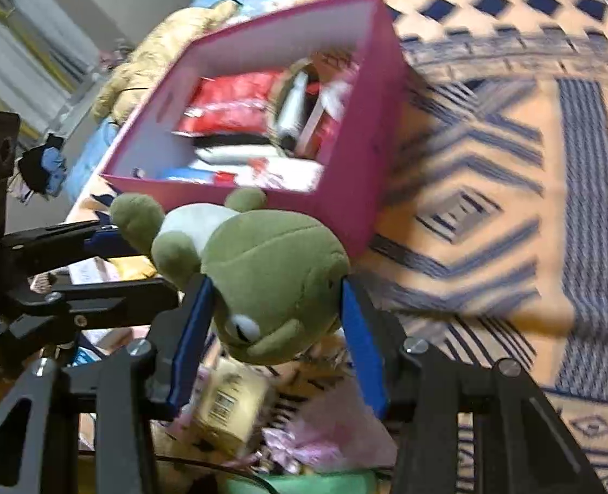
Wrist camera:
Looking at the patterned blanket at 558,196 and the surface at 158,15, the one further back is the surface at 158,15.
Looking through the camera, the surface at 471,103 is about 27.7 cm away.
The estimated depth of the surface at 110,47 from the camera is 202.4 cm.
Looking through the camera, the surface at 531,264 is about 20.5 cm away.
